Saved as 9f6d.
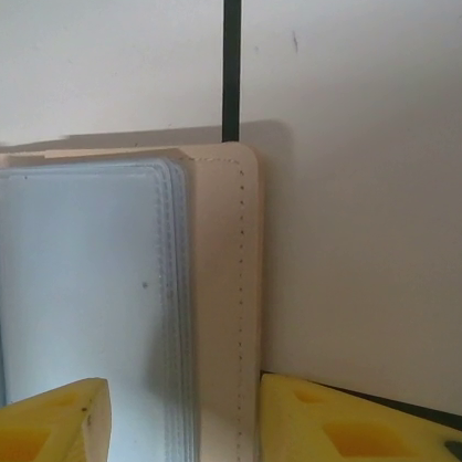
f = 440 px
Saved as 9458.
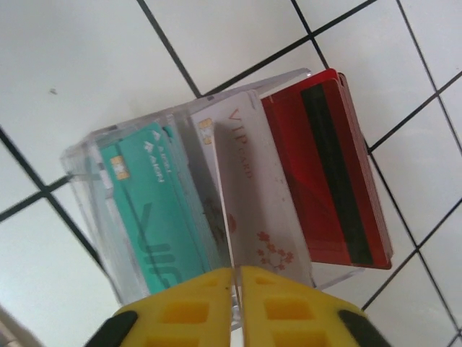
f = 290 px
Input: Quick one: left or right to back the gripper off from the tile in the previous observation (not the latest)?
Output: right
